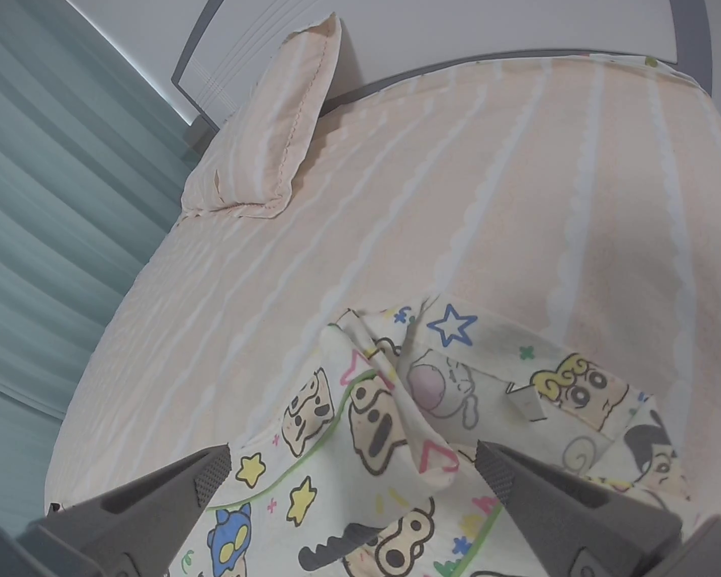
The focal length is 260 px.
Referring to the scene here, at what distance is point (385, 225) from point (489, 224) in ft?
0.294

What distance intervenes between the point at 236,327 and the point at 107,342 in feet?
2.834

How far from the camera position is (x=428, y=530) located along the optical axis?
0.080m

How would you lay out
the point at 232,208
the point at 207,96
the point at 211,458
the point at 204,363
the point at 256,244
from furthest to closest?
the point at 207,96 → the point at 232,208 → the point at 256,244 → the point at 204,363 → the point at 211,458

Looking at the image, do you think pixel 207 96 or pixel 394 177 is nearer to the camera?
pixel 394 177

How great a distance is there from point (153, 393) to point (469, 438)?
0.388 metres

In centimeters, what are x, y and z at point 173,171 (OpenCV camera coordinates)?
(-101.3, -67.3, 119.0)

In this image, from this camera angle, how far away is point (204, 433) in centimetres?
19.5

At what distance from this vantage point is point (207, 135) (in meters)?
1.045

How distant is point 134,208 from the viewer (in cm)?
105.0

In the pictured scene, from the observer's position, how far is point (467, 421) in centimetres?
11.7

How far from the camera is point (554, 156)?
0.188 metres

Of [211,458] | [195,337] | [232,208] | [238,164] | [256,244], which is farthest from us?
[232,208]

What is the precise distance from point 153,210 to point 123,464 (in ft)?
4.450

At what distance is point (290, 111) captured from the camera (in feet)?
1.335

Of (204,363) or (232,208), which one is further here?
(232,208)

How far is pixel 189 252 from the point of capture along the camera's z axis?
1.711 ft

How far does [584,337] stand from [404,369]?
10.2cm

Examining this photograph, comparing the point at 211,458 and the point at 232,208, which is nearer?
the point at 211,458

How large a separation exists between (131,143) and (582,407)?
68.08 inches

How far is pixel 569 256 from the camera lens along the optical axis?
0.139 meters

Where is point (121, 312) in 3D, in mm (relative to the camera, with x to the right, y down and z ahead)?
(-884, 64, 743)

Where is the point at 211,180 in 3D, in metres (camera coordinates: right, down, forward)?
(-0.328, -0.248, 0.518)
